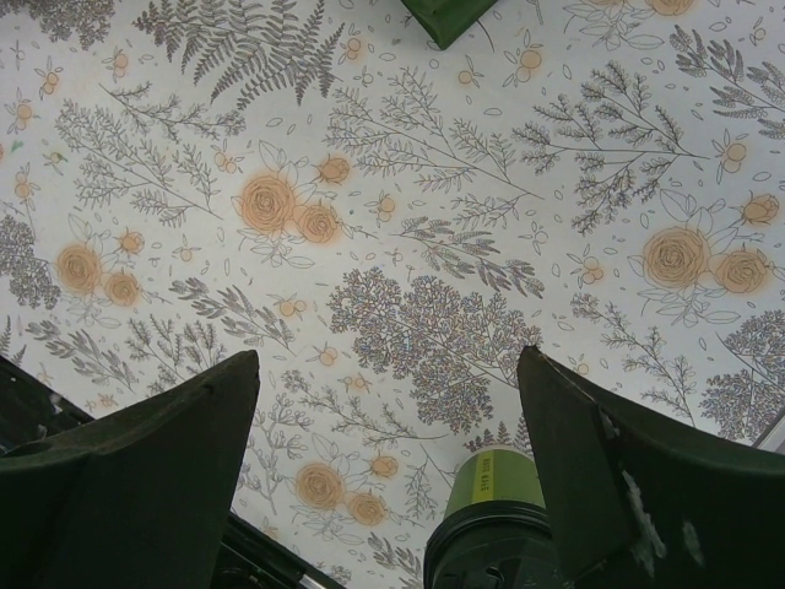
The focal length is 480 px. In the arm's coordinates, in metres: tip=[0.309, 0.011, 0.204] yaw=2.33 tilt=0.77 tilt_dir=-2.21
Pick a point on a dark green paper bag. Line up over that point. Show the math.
Dark green paper bag: at (445, 19)
Spot straight below the gripper: (437, 295)
Error right in the picture ≈ 0.007 m
Error up in the picture ≈ 0.170 m
Picture right, in the arm's axes = (cos(yaw), sin(yaw)) = (cos(2.33), sin(2.33)) = (-0.688, 0.725)
Picture up, in the arm's axes = (-sin(yaw), cos(yaw)) = (-0.725, -0.688)
Move = error right × picture right + error up × picture up = 0.007 × (-0.688, 0.725) + 0.170 × (-0.725, -0.688) = (-0.128, -0.112) m
Target = tip + move = (0.309, 0.011) + (-0.128, -0.112) = (0.181, -0.101) m
Distance to move = √((-0.128)² + (-0.112)²) = 0.170 m
Lined up before moving (within 0.02 m)? 0.170 ≥ 0.02, so no
